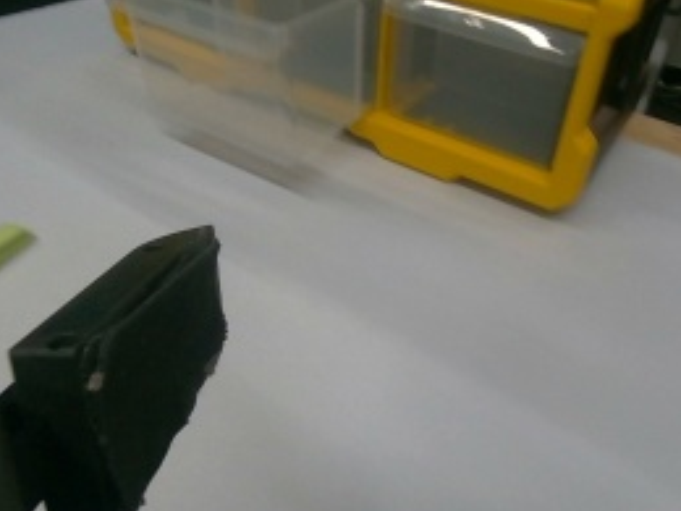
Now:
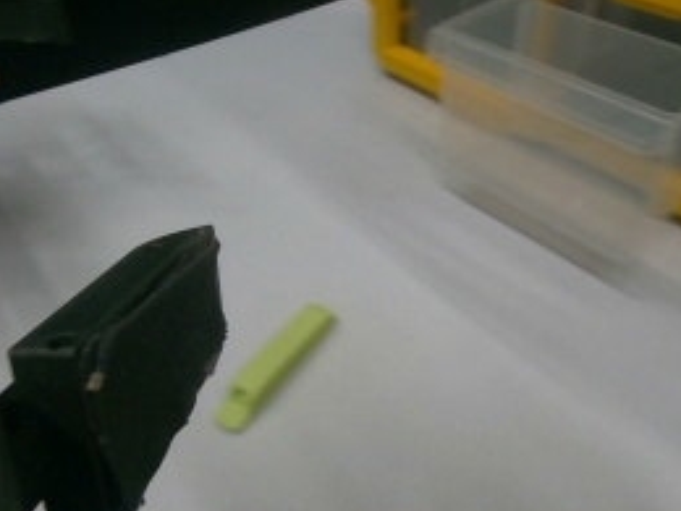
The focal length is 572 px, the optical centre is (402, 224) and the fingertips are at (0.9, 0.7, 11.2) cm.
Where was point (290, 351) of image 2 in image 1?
out of view
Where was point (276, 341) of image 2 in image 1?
out of view
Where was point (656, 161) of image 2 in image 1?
[270, 67]
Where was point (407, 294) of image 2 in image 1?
[108, 213]
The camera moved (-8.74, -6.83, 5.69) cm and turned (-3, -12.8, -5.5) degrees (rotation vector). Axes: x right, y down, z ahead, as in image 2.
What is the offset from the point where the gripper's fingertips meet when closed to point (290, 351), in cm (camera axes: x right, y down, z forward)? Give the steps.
In image 1: out of view, so can't triangulate
Depth by eye ~ 24.0 cm
Right of the camera = (x - centre x) * depth / focal length = (290 - 402) * 24.0 / 572 = -4.7 cm
Down from the camera = (y - centre y) * depth / focal length = (351 - 224) * 24.0 / 572 = 5.3 cm
From the fingertips = (right, down, depth) - fingertips = (-4.7, 5.3, 24.0) - (0.9, 0.7, 11.2) = (-5.6, 4.6, 12.8) cm
Would the fingertips close on that exact spot? no
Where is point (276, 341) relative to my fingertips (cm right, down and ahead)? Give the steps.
In image 1: out of view, so can't triangulate
Depth by eye ~ 24.4 cm
Right of the camera = (x - centre x) * depth / focal length = (276 - 402) * 24.4 / 572 = -5.4 cm
Down from the camera = (y - centre y) * depth / focal length = (341 - 224) * 24.4 / 572 = 5.0 cm
From the fingertips = (right, down, depth) - fingertips = (-5.4, 5.0, 24.4) - (0.9, 0.7, 11.2) = (-6.3, 4.3, 13.2) cm
Would the fingertips close on that exact spot? no
